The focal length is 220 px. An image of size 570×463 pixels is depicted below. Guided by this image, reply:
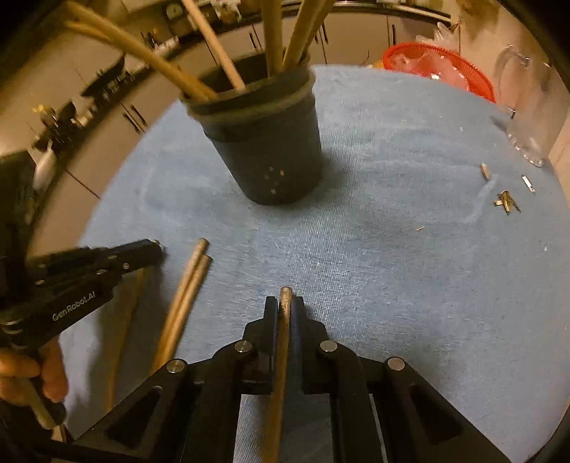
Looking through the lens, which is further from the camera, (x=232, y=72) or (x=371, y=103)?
(x=371, y=103)

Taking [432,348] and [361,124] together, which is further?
[361,124]

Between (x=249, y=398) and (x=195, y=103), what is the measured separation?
177mm

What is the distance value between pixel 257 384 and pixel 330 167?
164mm

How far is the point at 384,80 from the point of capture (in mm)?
220

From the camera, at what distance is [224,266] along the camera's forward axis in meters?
0.159

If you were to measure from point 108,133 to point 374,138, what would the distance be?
3.353 feet

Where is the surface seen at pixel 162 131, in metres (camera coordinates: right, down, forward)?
(-0.199, -0.194, 0.293)

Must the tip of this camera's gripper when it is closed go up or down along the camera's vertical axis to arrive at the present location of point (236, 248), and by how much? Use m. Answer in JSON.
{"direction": "up", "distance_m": 0.035}

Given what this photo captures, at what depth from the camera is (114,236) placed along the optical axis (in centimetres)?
21.7

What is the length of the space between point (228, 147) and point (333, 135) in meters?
0.120

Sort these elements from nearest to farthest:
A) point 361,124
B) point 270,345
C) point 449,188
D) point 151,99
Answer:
point 270,345 < point 449,188 < point 361,124 < point 151,99

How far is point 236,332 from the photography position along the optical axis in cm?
13.6

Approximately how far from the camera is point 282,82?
0.275ft

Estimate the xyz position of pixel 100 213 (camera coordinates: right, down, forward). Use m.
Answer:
(-0.281, -0.052, 0.253)

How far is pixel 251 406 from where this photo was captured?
0.369 ft

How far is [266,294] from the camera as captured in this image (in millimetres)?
142

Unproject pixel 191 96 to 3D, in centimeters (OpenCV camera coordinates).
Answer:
(-5.2, -8.7, 9.7)

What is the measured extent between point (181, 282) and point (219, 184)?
97 millimetres

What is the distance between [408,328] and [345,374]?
0.243ft

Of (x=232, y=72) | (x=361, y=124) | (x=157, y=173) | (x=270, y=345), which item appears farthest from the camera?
(x=157, y=173)

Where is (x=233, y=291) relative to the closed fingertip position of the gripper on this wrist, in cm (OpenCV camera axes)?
(-3.5, -0.5, 1.9)

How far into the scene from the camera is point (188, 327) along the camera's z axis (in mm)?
146

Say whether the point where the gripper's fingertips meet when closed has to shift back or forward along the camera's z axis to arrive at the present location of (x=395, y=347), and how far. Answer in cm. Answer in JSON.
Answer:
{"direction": "back", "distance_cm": 2.1}

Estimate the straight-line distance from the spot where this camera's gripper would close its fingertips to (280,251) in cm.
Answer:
4.0

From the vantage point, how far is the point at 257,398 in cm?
11.4
